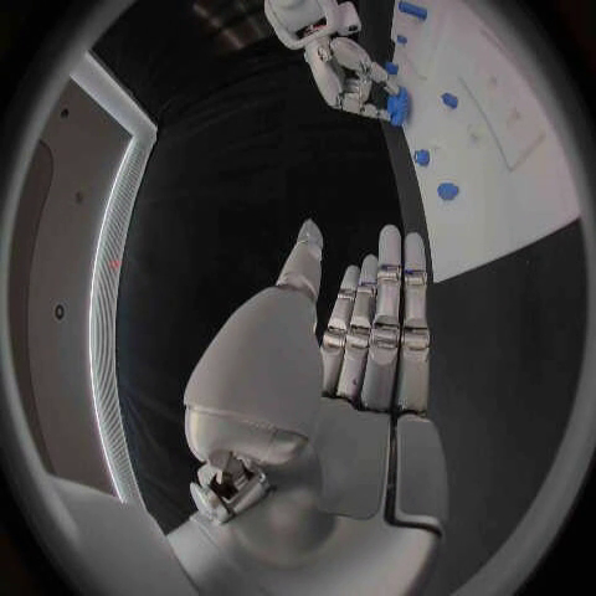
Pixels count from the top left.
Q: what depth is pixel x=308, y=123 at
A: ~767 mm
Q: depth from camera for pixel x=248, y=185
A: ~792 mm
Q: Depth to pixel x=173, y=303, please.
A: ~789 mm
